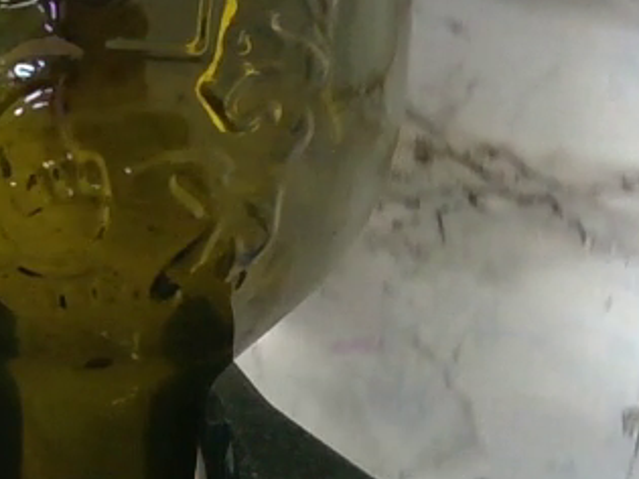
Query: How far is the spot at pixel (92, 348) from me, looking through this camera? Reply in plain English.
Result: The camera sees the spot at pixel (92, 348) at a depth of 89 millimetres.
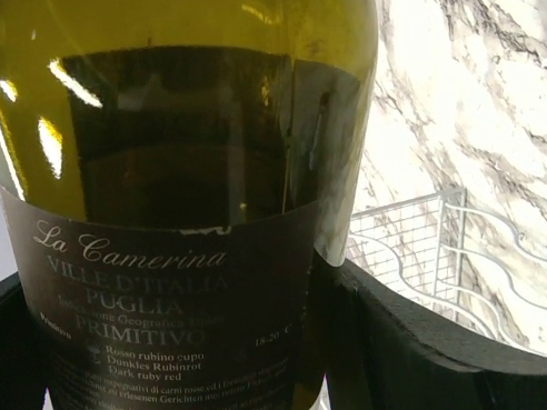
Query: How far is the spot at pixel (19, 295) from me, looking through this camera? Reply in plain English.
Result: The camera sees the spot at pixel (19, 295) at a depth of 101 millimetres.
